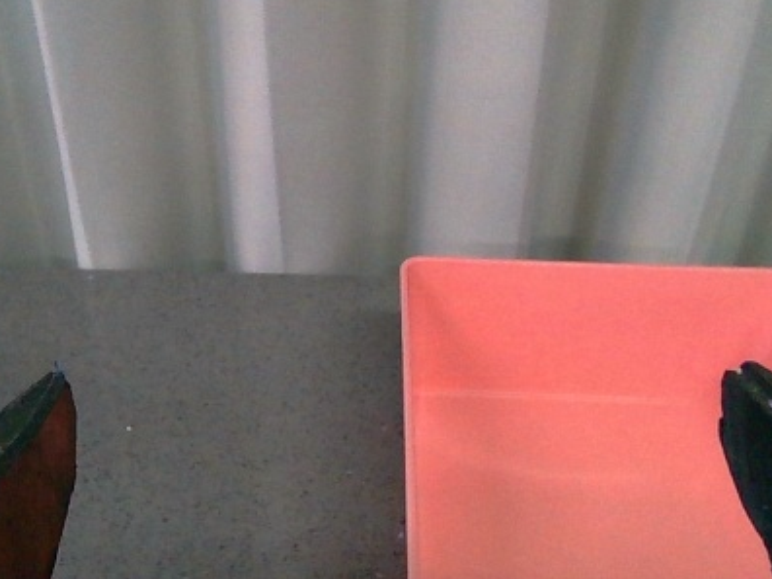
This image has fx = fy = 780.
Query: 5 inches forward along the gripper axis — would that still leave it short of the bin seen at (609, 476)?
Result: Yep
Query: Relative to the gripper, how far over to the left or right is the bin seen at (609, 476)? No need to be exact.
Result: Right by 6 inches
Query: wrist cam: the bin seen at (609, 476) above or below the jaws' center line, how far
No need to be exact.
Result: Down by 12 inches
